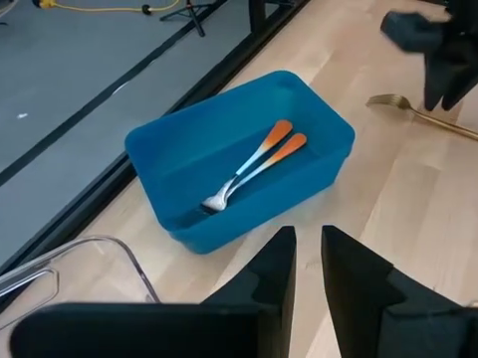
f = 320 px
If this image had been mistakenly mirrored left-to-right, on which side of the orange-handled fork at x=215, y=200 would the gold utensil at x=391, y=99 appear, right or left?
left

Dragging the mouse pointer from the gold utensil at x=391, y=99 to the orange-handled fork at x=215, y=200 in this image, which way would it move, right or left?
left

Suppose the image is a map with north at the bottom. Is the orange-handled fork at x=215, y=200 north of the gold utensil at x=391, y=99?
yes

